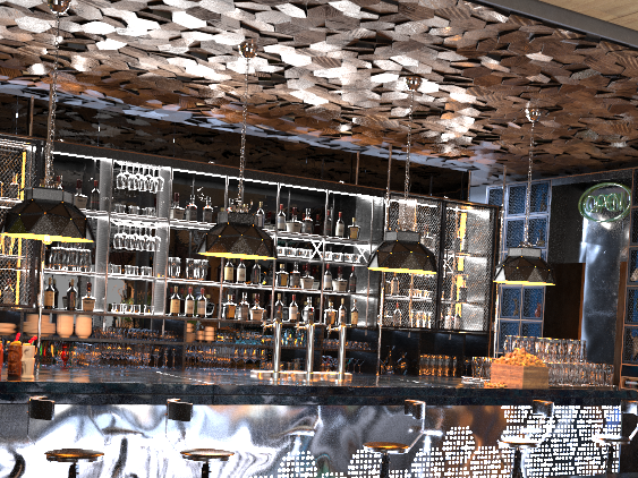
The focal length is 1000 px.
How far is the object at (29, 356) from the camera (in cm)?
630.3
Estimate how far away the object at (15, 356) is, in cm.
637.6
